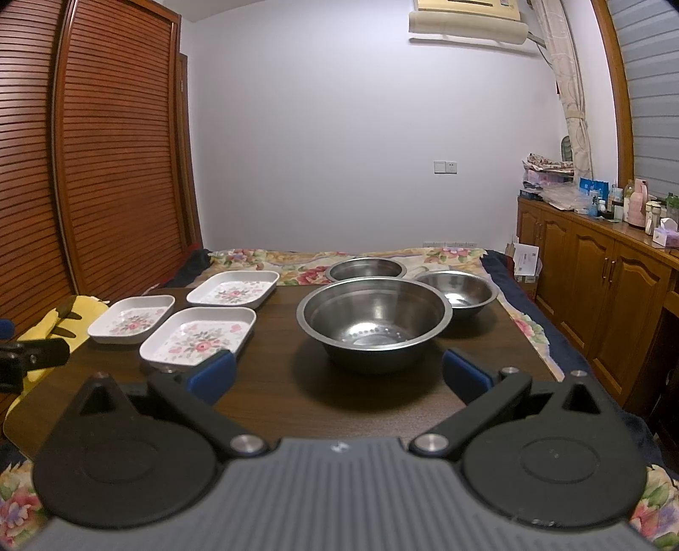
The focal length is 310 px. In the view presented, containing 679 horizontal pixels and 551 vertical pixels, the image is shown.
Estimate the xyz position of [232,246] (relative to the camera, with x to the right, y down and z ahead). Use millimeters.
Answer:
(-894, -275, 2497)

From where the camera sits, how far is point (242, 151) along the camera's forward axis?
7.248 feet

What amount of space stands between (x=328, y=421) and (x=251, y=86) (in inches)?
97.01

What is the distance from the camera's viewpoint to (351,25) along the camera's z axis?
177.1 cm

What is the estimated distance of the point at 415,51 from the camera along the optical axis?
1801mm

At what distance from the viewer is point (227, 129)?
2159 millimetres

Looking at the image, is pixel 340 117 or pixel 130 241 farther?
pixel 340 117

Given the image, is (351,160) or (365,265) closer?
(365,265)

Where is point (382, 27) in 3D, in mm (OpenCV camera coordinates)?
(305, -1855, 1754)

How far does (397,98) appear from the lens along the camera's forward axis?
1.952 metres

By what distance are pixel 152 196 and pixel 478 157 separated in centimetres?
208.2

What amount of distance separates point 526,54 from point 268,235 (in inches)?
100.66

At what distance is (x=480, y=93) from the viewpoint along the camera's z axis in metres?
1.846

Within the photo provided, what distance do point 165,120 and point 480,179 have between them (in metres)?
2.061

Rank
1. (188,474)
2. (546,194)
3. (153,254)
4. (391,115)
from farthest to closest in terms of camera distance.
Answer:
1. (391,115)
2. (546,194)
3. (153,254)
4. (188,474)

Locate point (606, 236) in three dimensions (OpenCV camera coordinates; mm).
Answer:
(1218, -196, 1055)

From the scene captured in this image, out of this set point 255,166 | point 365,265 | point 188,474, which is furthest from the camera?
point 255,166

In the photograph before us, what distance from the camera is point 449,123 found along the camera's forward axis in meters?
1.969

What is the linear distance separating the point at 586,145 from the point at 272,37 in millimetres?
2389

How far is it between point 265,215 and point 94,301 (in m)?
1.750

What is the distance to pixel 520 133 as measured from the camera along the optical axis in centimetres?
189.7

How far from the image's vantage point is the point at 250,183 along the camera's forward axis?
2295mm
